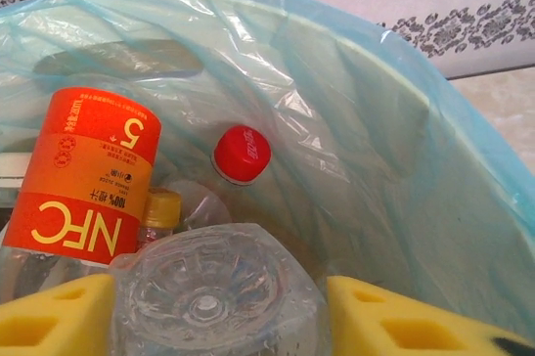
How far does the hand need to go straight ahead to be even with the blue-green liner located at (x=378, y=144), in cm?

7 cm

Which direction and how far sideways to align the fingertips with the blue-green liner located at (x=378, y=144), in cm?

right 7 cm

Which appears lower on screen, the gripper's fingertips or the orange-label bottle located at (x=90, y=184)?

the gripper's fingertips

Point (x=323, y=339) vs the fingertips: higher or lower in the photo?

lower

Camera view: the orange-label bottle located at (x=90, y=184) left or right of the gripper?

left

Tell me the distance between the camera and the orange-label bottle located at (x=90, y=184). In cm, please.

17 cm

